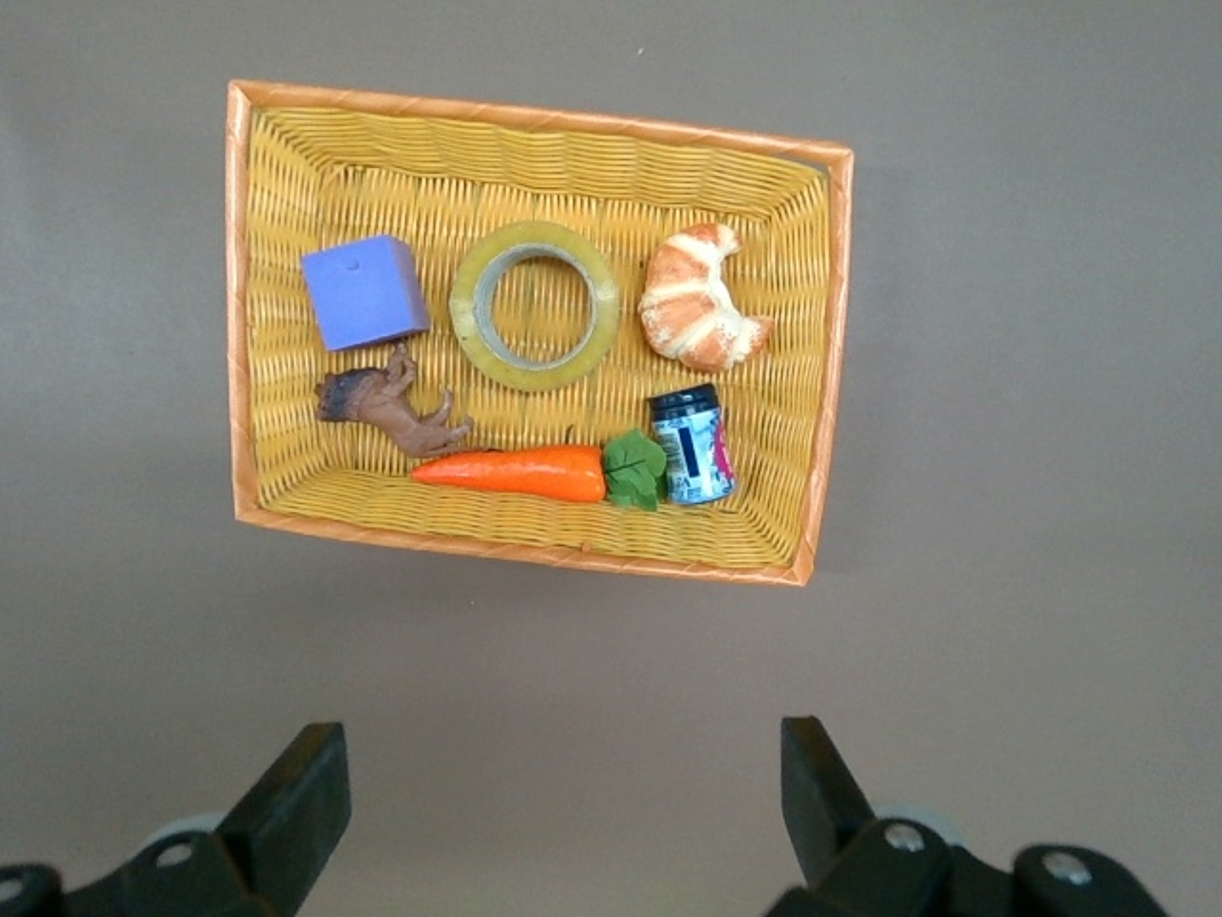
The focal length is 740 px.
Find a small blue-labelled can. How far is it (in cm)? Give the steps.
Position in the image: (690, 430)
Endpoints: (680, 392), (706, 501)
Span in the image = √((706 − 680)² + (501 − 392)²) = 112 px
Physical span ≈ 7.7 cm
Distance = focal length × physical span / span in the image = 740 × 7.7 / 112 = 50.9 cm
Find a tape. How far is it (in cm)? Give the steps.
Position in the image: (516, 243)
Endpoints: (535, 222), (535, 390)
Span in the image = 390 − 222 = 168 px
Physical span ≈ 11.2 cm
Distance = focal length × physical span / span in the image = 740 × 11.2 / 168 = 49.3 cm
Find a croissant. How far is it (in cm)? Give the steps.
Position in the image: (694, 323)
Endpoints: (670, 237), (726, 367)
Span in the image = √((726 − 670)² + (367 − 237)²) = 142 px
Physical span ≈ 9.3 cm
Distance = focal length × physical span / span in the image = 740 × 9.3 / 142 = 48.5 cm
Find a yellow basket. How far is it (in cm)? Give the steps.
Position in the image: (329, 167)
Endpoints: (229, 306), (839, 365)
Span in the image = √((839 − 229)² + (365 − 306)²) = 613 px
Physical span ≈ 38.6 cm
Distance = focal length × physical span / span in the image = 740 × 38.6 / 613 = 46.6 cm
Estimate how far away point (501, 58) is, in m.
0.504
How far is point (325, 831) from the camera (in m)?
0.138
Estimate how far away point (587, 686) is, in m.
0.561
